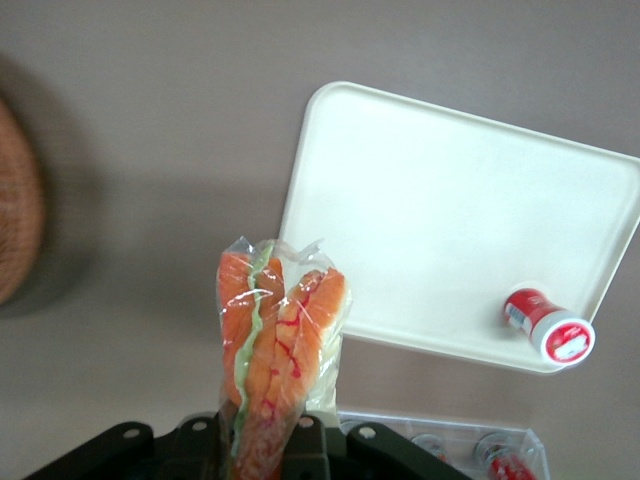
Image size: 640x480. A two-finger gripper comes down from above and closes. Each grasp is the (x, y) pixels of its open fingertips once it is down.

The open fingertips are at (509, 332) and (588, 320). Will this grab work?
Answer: Yes

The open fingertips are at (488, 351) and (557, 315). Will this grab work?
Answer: No

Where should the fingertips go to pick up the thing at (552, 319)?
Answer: [[524, 355], [575, 301]]

